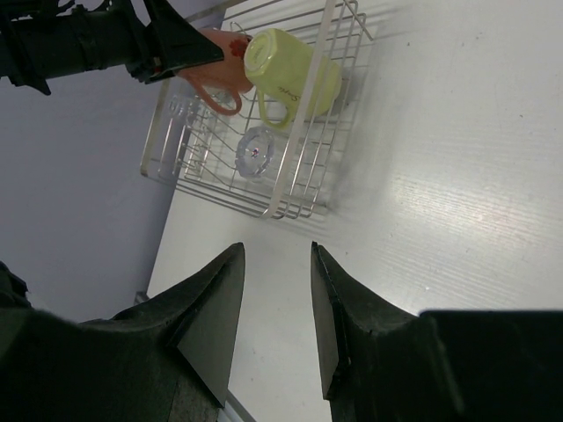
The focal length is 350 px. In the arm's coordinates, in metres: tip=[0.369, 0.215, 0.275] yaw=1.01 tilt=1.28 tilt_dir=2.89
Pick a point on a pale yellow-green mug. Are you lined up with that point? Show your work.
Pale yellow-green mug: pixel (276, 57)
Spot straight below the gripper: (477, 281)
Error right in the picture ≈ -0.136 m
Error up in the picture ≈ 0.249 m
Picture right, in the arm's axes = (cos(yaw), sin(yaw)) = (cos(1.01), sin(1.01)) = (0.532, 0.847)
Picture up, in the arm's axes = (-sin(yaw), cos(yaw)) = (-0.847, 0.532)
Move = error right * picture right + error up * picture up = -0.136 * (0.532, 0.847) + 0.249 * (-0.847, 0.532) = (-0.283, 0.017) m
Goal = tip + move = (0.369, 0.215) + (-0.283, 0.017) = (0.086, 0.232) m
Distance to move = sqrt((-0.283)^2 + 0.017^2) = 0.284 m
Lined up (within 0.02 m)? 0.284 >= 0.02, so no
